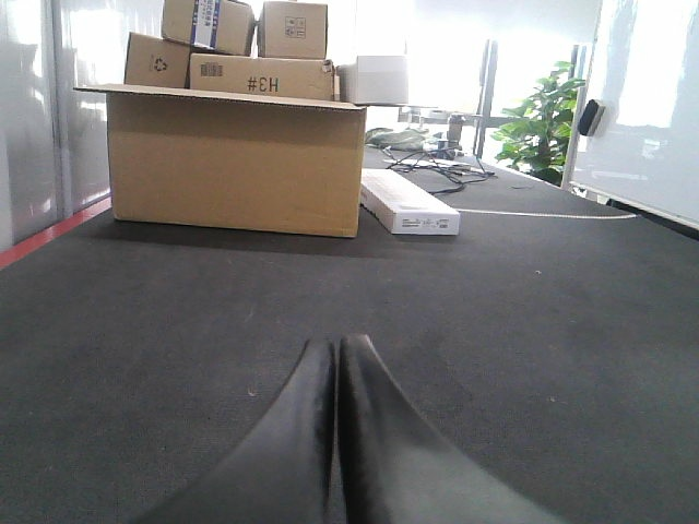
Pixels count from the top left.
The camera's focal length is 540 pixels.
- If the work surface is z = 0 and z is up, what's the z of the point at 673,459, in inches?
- about 0.0 inches
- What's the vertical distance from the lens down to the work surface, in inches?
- about 10.2 inches
